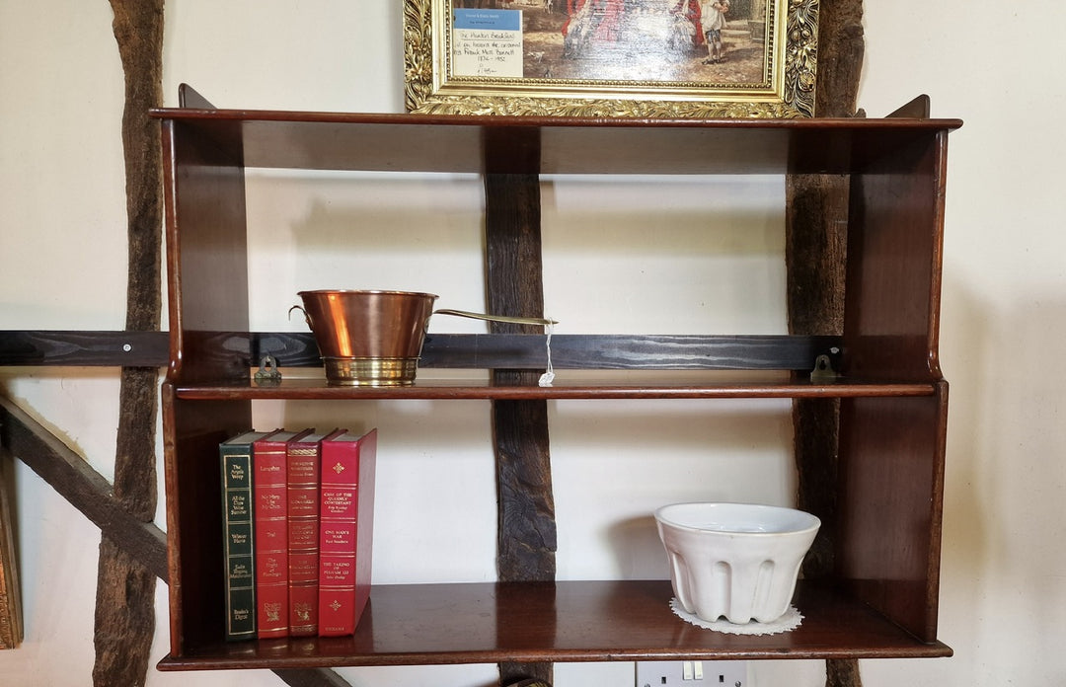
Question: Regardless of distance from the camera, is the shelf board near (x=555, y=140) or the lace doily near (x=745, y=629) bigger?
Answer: shelf board

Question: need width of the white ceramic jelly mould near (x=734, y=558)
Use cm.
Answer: 14

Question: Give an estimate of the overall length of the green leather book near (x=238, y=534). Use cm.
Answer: 20

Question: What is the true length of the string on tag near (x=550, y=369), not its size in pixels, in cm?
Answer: 7

